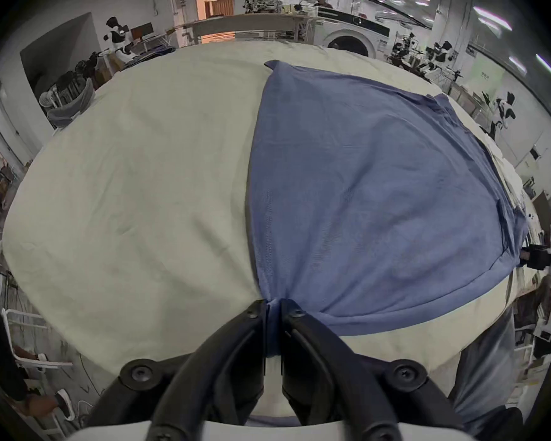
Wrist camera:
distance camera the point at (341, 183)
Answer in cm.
16.1 cm
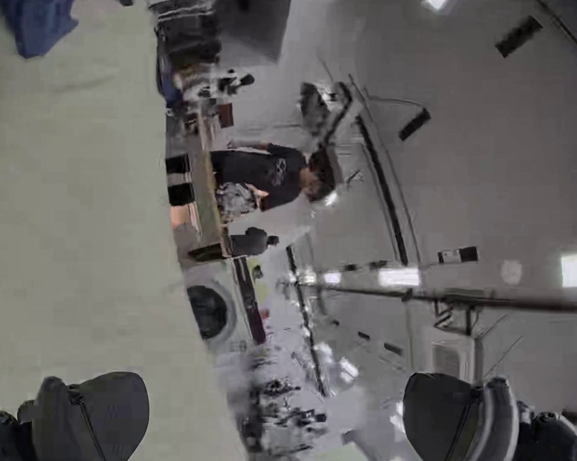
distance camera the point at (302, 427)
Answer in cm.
303.7 cm
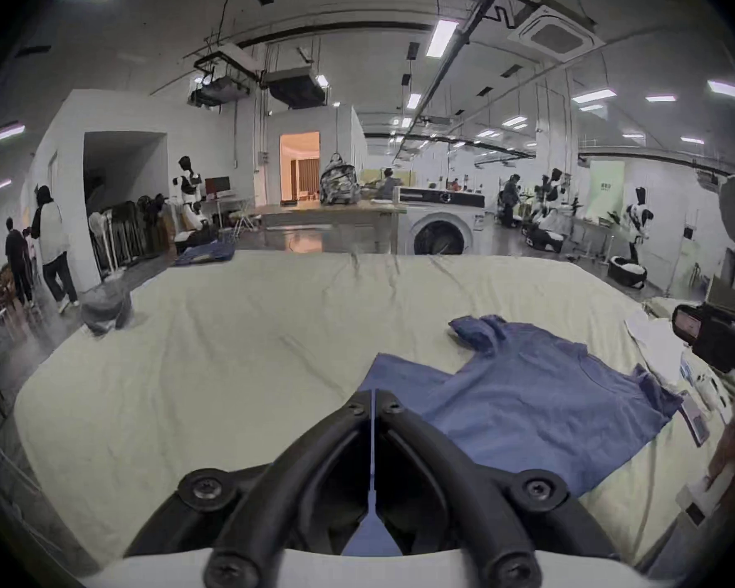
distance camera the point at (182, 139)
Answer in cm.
316.6 cm
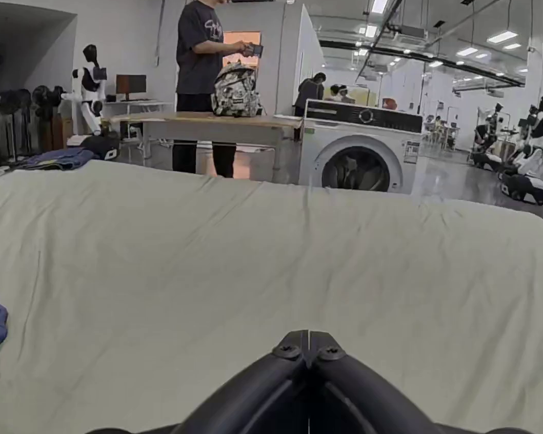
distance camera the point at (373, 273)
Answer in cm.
44.3 cm
